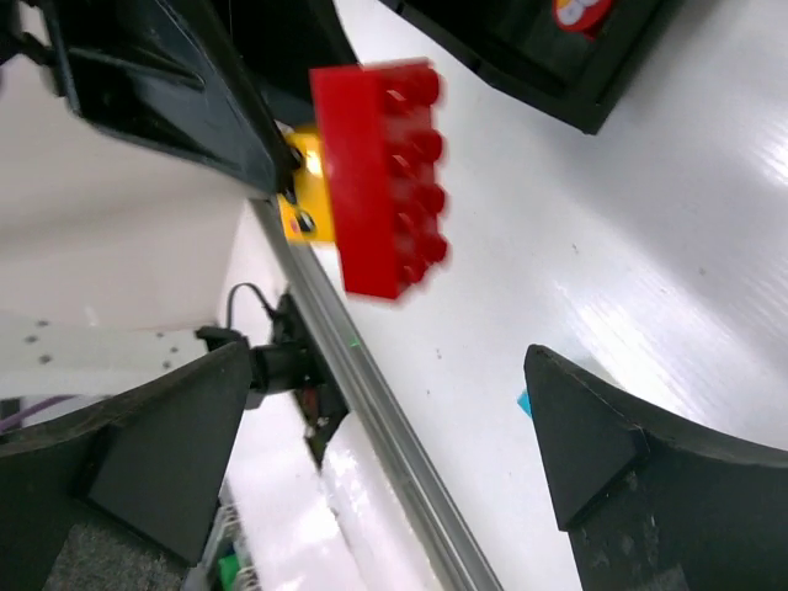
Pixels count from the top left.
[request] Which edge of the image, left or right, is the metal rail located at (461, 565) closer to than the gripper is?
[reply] right
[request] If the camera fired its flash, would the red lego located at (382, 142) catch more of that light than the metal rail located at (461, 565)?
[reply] yes
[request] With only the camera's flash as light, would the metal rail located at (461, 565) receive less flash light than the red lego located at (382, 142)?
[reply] yes
